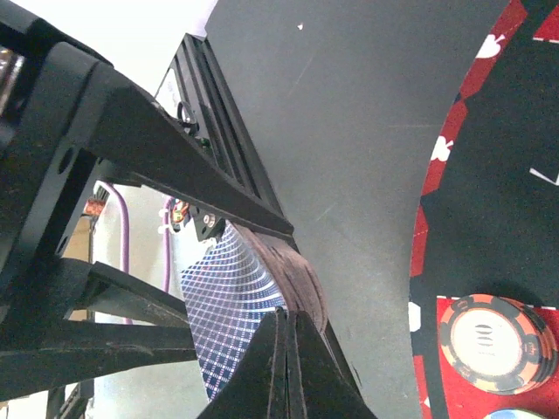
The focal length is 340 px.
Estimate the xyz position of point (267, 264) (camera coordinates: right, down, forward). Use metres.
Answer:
(-0.003, 0.017, 0.107)

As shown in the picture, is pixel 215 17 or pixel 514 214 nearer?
pixel 514 214

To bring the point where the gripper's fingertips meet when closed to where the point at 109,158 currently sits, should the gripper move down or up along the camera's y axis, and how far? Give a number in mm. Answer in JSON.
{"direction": "up", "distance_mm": 46}

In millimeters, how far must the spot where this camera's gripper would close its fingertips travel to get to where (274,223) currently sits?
38

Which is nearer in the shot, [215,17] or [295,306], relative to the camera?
[295,306]

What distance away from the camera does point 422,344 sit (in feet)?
0.597

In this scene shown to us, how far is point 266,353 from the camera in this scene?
0.223 feet

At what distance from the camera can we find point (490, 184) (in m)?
0.172

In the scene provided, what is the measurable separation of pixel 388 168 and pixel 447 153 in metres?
0.040

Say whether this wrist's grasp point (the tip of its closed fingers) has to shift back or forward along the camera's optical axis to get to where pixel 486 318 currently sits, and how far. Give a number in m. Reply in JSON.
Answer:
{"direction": "forward", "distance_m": 0.054}

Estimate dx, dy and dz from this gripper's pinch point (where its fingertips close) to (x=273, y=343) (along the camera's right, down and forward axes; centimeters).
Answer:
(-0.3, -0.5, -2.3)

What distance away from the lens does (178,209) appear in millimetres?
435

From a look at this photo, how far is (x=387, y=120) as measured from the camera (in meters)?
0.231

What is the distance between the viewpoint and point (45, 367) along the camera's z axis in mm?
92

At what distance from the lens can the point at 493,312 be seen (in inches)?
5.82

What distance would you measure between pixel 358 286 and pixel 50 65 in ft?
0.655

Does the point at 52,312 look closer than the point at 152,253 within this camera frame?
Yes

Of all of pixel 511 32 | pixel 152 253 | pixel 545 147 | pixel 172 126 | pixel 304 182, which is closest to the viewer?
pixel 172 126

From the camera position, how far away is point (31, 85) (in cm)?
8.0

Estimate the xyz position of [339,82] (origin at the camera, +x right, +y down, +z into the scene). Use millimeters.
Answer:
(51, -103, 275)

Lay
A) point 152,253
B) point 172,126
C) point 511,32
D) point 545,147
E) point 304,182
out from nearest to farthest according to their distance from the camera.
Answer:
point 172,126 → point 545,147 → point 511,32 → point 304,182 → point 152,253

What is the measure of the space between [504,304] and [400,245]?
6.7 cm

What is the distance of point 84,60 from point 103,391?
25.35 inches

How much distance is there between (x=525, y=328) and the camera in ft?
0.453

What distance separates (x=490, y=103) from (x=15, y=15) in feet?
0.659

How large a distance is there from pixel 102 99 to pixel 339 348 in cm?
20.8

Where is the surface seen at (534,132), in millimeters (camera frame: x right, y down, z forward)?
(123, -37, 161)
